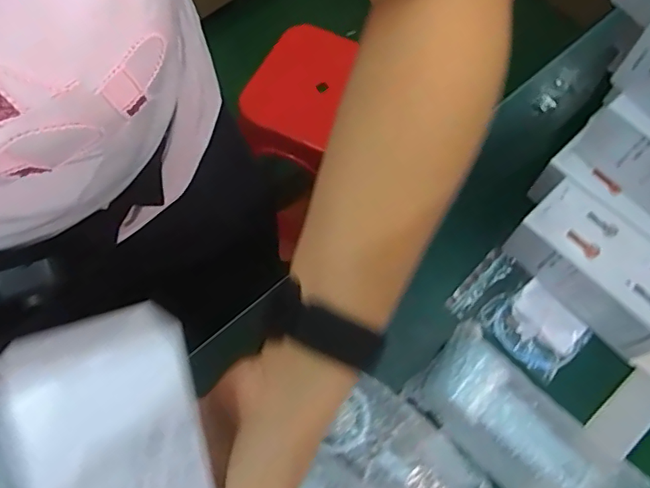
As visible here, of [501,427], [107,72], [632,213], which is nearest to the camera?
[107,72]

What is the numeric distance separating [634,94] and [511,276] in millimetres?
201

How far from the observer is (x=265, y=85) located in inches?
39.18

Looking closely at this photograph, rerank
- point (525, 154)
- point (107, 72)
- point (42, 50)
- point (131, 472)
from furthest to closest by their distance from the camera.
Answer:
1. point (525, 154)
2. point (131, 472)
3. point (107, 72)
4. point (42, 50)

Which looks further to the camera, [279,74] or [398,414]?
[279,74]

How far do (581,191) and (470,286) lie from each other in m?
0.141

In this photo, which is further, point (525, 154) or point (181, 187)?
point (525, 154)

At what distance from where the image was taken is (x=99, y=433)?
0.224 m

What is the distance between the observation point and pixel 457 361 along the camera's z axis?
453mm

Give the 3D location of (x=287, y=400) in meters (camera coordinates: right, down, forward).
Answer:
(-0.019, 0.079, 0.263)

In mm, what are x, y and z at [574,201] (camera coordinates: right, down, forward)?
(241, -41, 504)

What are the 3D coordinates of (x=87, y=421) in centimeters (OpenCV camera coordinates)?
(-10.2, 7.6, 22.3)

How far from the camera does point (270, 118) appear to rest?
98.4 centimetres

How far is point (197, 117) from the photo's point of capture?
0.454 metres

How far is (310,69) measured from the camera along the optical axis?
104.1 centimetres

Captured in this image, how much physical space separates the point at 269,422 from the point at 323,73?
2.932 feet

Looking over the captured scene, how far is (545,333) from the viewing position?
1.684 ft

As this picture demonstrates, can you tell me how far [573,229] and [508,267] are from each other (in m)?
0.079

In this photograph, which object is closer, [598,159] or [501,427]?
[501,427]

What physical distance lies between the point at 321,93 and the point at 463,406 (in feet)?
2.426

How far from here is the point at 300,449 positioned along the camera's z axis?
25.7 centimetres

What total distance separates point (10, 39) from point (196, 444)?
18.1 centimetres

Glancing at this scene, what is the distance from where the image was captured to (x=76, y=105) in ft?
0.649
